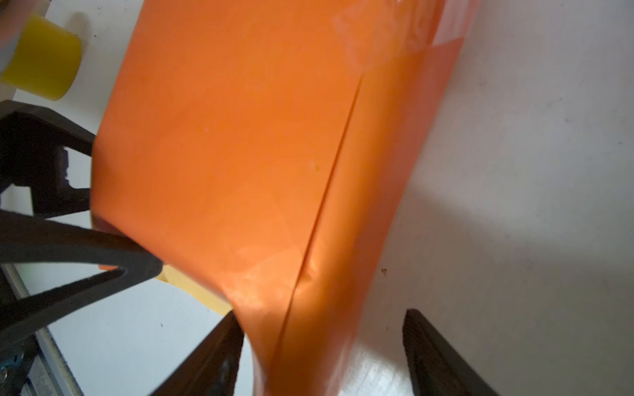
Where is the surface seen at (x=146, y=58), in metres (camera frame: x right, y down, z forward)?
(-0.076, -0.059, 0.104)

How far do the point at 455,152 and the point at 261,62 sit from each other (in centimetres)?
10.0

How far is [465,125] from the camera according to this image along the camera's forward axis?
11.6cm

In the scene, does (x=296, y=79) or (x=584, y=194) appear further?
(x=584, y=194)

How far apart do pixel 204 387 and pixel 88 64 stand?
1.307 ft

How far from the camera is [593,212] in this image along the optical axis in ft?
0.308

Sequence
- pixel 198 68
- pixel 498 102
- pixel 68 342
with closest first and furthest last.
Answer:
pixel 198 68 → pixel 498 102 → pixel 68 342

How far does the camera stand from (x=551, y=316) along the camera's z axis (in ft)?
0.315

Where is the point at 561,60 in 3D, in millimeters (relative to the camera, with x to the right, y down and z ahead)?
(114, -60, 103)

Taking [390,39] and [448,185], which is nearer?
[390,39]

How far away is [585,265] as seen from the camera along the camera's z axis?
0.307 ft

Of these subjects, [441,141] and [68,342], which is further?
[68,342]

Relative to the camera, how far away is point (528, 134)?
0.105 meters

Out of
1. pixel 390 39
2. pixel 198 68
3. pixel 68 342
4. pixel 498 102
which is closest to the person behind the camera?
pixel 390 39

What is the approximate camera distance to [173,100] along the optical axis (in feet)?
0.311

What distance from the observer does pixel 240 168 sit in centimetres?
7.7

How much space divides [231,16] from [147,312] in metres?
0.213

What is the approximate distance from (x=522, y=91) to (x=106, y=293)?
223 millimetres

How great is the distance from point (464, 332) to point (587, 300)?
0.159 ft

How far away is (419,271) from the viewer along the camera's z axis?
0.118 meters

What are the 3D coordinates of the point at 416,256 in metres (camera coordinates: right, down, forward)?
(0.052, 0.028, 0.119)

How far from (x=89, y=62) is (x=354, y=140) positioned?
0.400 metres

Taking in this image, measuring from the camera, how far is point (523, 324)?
10.0cm
